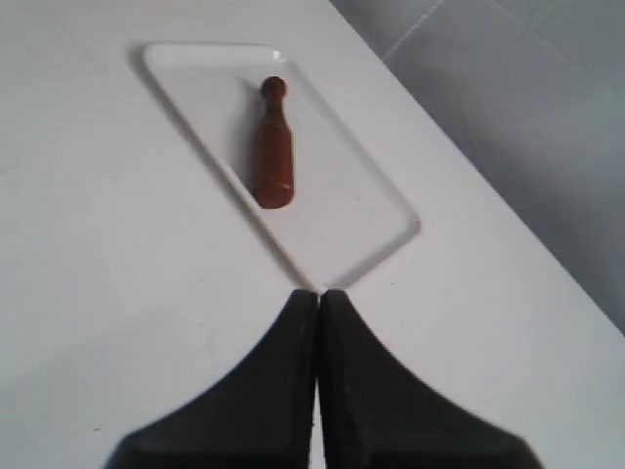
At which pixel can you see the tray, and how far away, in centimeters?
(371, 234), 43.3 centimeters

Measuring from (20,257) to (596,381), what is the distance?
0.55 meters

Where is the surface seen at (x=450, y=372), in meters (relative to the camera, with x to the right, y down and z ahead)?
(0.110, 0.126, 0.385)

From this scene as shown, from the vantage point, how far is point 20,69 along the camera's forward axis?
0.31 meters

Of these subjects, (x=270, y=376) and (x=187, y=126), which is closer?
(x=270, y=376)

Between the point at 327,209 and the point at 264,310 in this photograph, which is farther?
the point at 327,209

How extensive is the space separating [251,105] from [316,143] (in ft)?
0.24

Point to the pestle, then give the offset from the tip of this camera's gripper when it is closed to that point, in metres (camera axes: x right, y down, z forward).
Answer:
(272,155), offset (-0.032, -0.078, 0.246)

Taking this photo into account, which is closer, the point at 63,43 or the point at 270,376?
the point at 270,376

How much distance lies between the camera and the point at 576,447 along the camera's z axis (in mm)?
429

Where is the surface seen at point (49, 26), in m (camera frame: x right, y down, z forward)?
(-0.189, -0.135, 0.349)

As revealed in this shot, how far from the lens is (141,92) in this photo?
1.197 ft

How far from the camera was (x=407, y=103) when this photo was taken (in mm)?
680

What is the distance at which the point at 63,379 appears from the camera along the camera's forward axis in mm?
220

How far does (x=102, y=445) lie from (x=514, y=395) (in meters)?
0.34

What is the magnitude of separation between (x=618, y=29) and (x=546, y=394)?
0.48 m

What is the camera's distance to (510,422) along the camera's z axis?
0.39 m

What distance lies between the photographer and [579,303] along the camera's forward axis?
0.62 m

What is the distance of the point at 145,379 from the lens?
241mm
